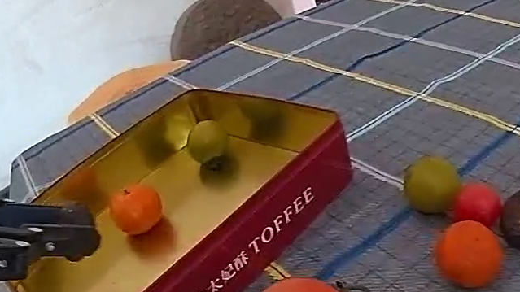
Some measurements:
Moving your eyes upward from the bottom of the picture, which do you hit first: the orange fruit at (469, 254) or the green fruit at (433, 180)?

the orange fruit

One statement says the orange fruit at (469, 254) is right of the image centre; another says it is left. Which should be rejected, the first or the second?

the second

